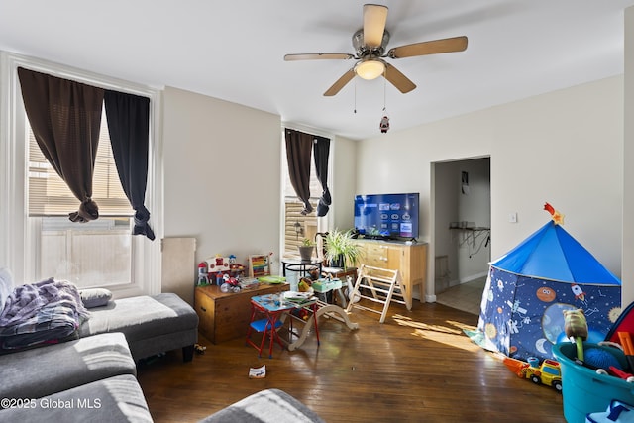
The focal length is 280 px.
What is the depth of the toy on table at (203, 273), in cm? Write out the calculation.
Opposite edges: (203, 261), (202, 285)
Real size ≈ 26.8 cm
Size in pixels = √((203 - 202)² + (285 - 261)²) = 24 px
Depth = focal length × real size / size in pixels = 280 × 26.8 / 24 = 312.7 cm
